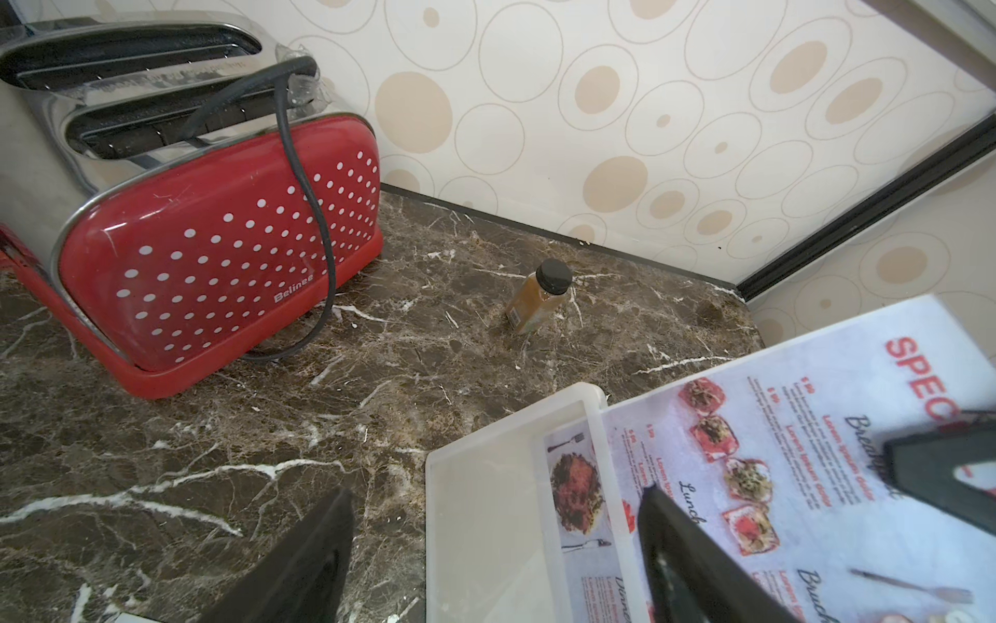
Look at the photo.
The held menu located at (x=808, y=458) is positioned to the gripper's right.
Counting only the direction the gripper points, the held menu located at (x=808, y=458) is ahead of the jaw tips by 31 millimetres.
